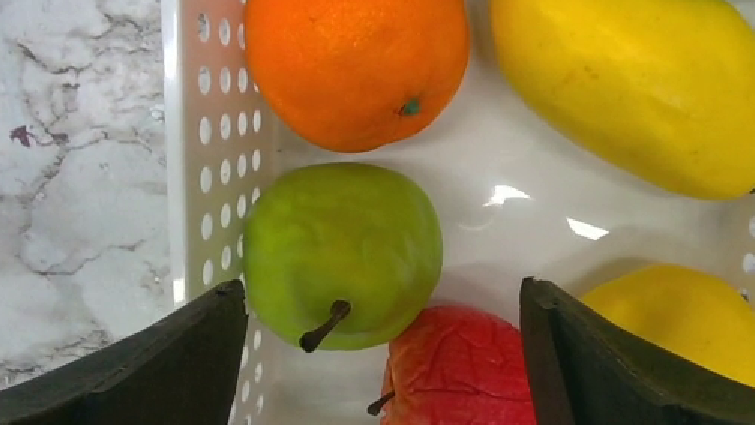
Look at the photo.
Which direction should the yellow mango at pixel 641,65 be nudged, right or left, to bring it sideways toward the green fruit at pixel 341,236 in the picture? Format: JSON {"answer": "left"}
If the green fruit at pixel 341,236 got shoved toward the yellow mango, would it move to the right from the camera's view? Format: JSON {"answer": "yes"}
